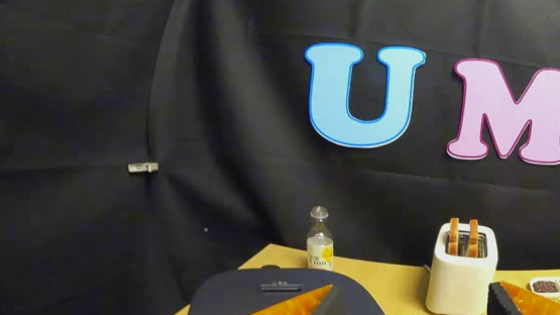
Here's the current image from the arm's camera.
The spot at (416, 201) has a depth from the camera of 0.80 m.
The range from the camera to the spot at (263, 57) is 0.94 m.
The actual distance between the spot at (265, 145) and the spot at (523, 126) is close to 0.72 m.
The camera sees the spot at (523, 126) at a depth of 0.67 m.
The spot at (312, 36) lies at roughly 0.88 m from the camera.
